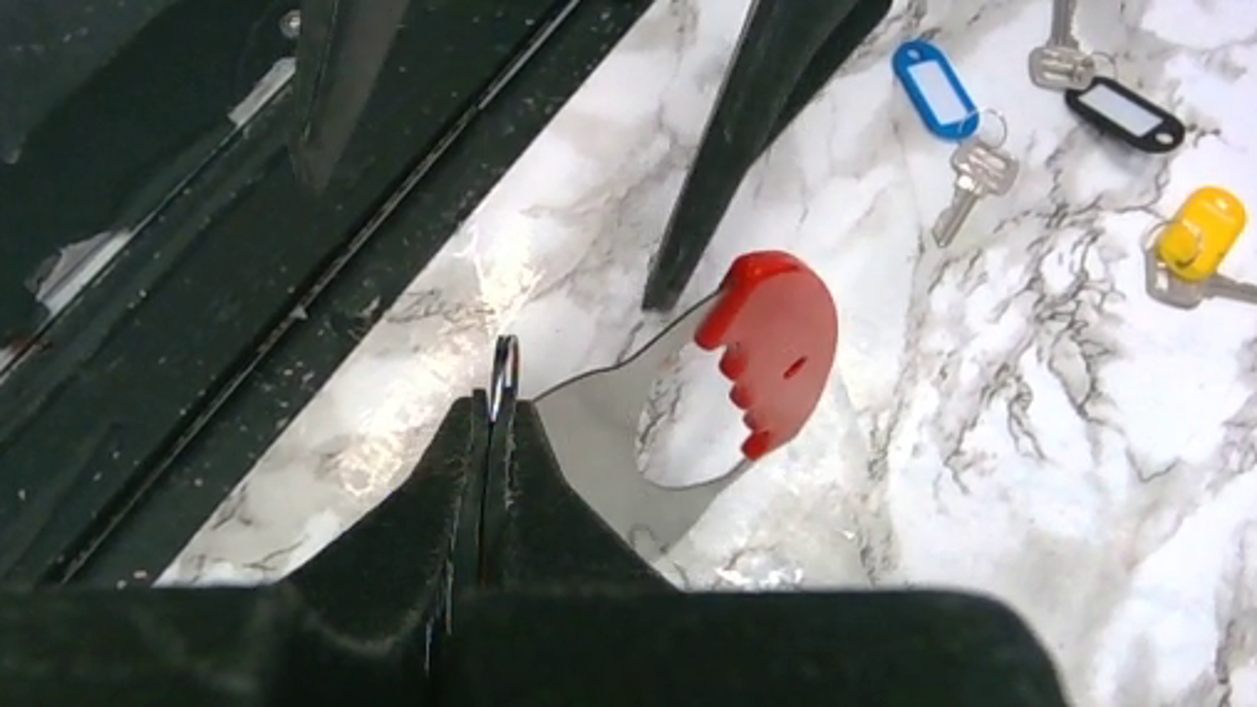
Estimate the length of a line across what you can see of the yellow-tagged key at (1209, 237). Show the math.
True size: about 2.4 cm
Edges: (1177, 214), (1228, 252)
Apparent size = sqrt((1228 - 1177)^2 + (252 - 214)^2) = 64 px
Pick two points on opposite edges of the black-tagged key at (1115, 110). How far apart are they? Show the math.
True size: about 4.1 cm
Edges: (1083, 90), (1176, 147)
Apparent size = sqrt((1176 - 1083)^2 + (147 - 90)^2) = 109 px
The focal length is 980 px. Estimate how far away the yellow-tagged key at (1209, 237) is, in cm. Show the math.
Depth = focal length * true size / apparent size = 980 * 2.4 / 64 = 36.8 cm
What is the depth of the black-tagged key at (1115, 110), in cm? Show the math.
Depth = focal length * true size / apparent size = 980 * 4.1 / 109 = 36.9 cm
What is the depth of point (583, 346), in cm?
34.7
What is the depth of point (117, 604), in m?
0.03
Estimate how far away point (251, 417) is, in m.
0.34
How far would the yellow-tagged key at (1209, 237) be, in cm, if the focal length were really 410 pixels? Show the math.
Depth = focal length * true size / apparent size = 410 * 2.4 / 64 = 15.4 cm
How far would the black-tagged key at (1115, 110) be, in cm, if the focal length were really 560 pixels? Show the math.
Depth = focal length * true size / apparent size = 560 * 4.1 / 109 = 21.1 cm
